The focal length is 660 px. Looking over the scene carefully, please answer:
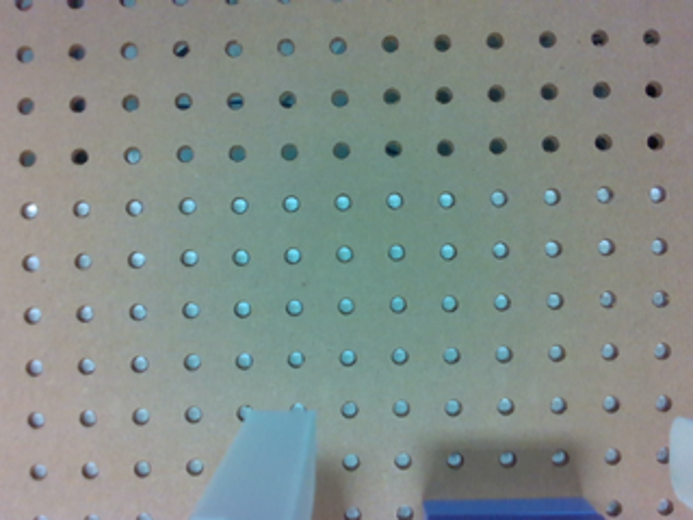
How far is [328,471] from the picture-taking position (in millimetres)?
326

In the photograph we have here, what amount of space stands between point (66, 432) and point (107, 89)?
168 mm

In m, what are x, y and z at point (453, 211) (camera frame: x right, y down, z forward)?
(0.052, -0.023, 0.325)

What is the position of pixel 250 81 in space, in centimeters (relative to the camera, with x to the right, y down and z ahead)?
(-4.8, -8.7, 32.5)

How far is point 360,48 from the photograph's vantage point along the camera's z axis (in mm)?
325

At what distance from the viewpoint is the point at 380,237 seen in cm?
32.5

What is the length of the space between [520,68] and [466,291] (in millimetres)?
112

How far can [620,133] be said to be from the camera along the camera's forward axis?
0.325 meters

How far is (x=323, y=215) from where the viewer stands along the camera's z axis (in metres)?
0.325

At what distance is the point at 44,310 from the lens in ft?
1.069

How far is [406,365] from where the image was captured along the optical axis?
0.326m

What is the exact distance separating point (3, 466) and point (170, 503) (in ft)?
0.272

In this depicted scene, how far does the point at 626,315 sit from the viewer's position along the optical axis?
1.068 ft

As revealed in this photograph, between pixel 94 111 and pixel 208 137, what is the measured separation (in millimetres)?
57

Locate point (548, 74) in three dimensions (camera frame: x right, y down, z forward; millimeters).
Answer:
(98, -89, 325)

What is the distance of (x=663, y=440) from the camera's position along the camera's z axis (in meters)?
0.326

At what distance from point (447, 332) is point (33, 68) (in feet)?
0.784

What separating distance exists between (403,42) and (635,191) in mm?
134
